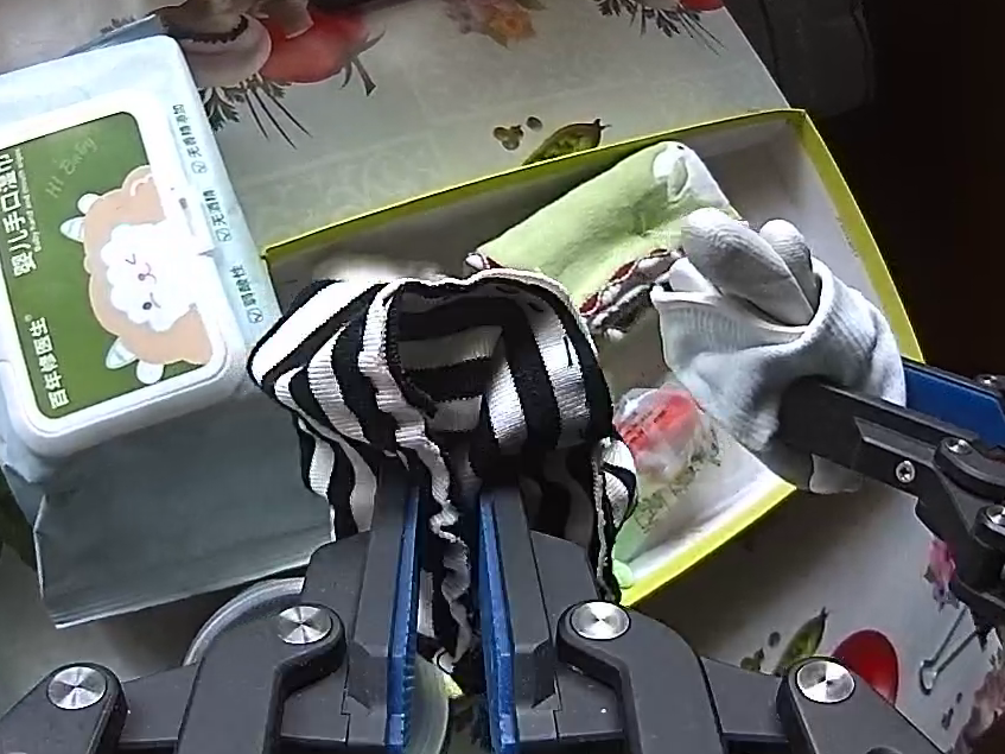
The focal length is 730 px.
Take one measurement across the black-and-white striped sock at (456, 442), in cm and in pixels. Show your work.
Real span ~ 5.1 cm
Edge pixels: (331, 508), (599, 368)
Apparent span = sqrt((599 - 331)**2 + (508 - 368)**2) = 302 px
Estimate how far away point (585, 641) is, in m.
0.07
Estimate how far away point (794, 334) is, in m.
0.16
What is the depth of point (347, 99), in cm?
29.2
